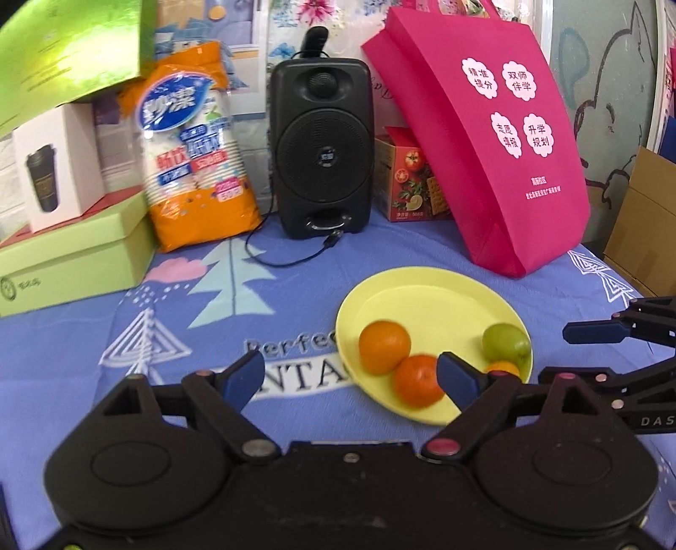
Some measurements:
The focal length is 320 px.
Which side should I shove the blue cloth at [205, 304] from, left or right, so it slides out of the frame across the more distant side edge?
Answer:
left
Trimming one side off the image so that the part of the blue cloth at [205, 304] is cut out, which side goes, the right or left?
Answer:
left
